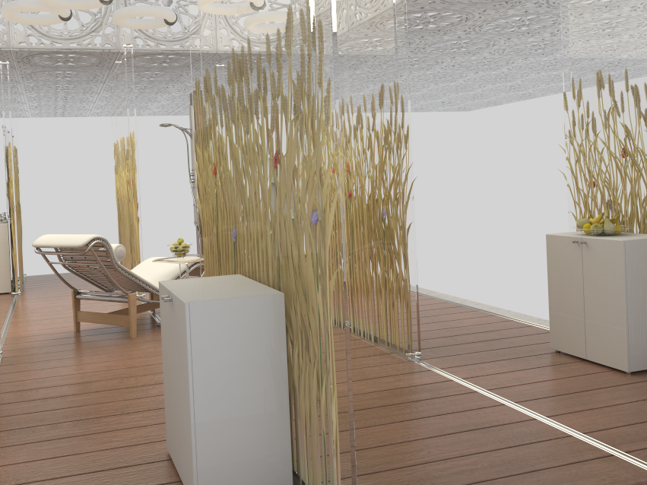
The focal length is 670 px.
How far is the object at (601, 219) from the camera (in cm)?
398.7
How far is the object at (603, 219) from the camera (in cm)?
403.1
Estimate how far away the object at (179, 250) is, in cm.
547.3
